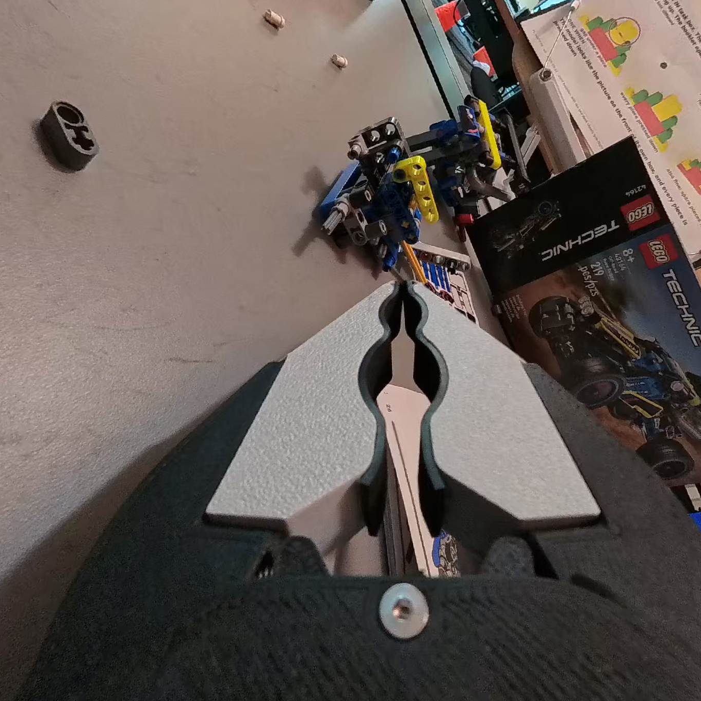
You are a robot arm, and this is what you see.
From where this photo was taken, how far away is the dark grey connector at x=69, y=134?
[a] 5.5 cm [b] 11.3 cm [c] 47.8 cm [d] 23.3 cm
[b] 11.3 cm

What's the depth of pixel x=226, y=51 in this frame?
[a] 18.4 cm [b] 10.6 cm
[a] 18.4 cm

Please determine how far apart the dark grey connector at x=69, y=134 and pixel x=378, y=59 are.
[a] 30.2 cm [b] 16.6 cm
[a] 30.2 cm

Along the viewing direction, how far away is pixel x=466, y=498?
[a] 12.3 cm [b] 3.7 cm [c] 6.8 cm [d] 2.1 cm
[c] 6.8 cm

